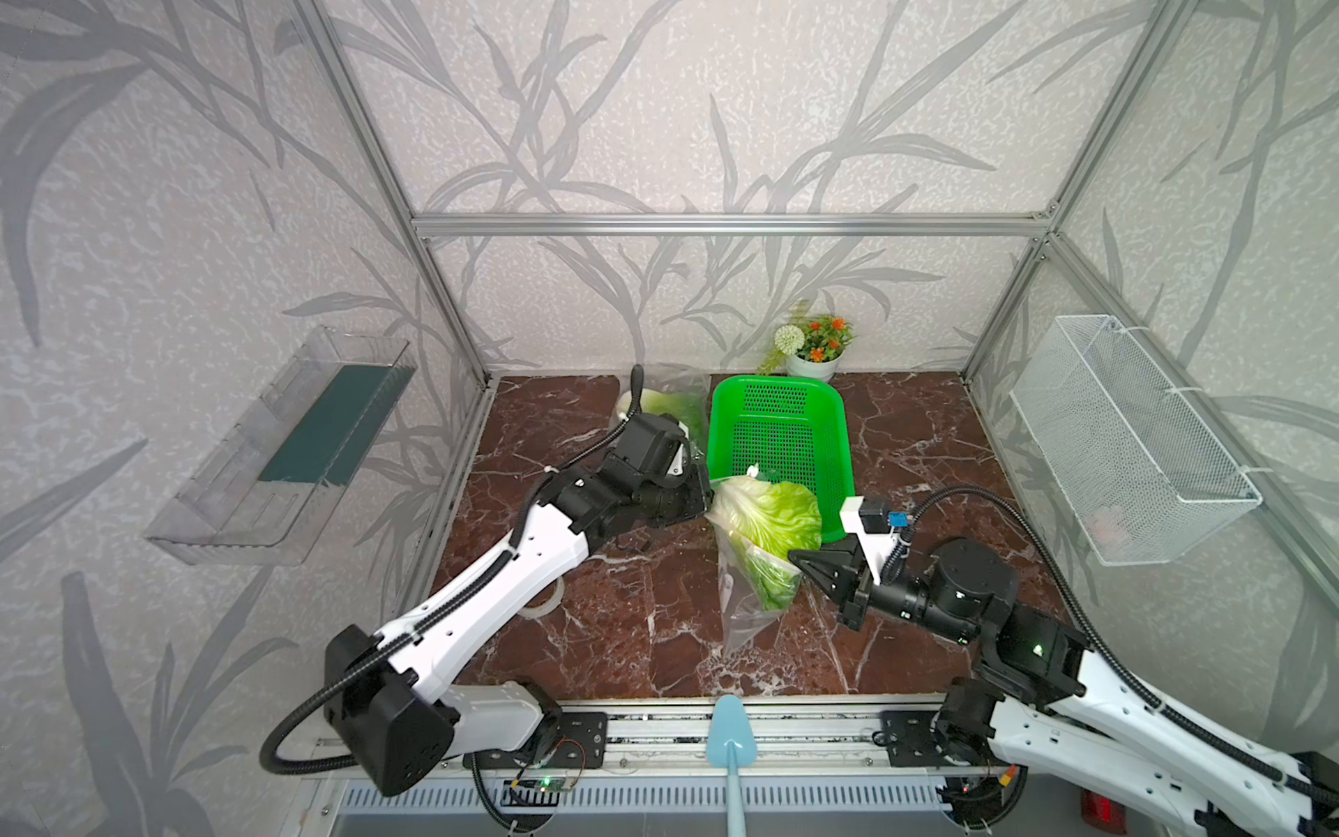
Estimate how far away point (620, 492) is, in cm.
53.8
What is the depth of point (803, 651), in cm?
83.5
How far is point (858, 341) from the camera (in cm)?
121.2
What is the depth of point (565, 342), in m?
1.201
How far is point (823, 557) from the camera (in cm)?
58.5
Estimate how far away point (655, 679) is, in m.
0.807
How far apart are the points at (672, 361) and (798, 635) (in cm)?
67.7
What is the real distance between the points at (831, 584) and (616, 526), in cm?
26.3
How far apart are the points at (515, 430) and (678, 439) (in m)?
0.672
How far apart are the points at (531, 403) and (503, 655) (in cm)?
55.0
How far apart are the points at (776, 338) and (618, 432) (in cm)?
61.3
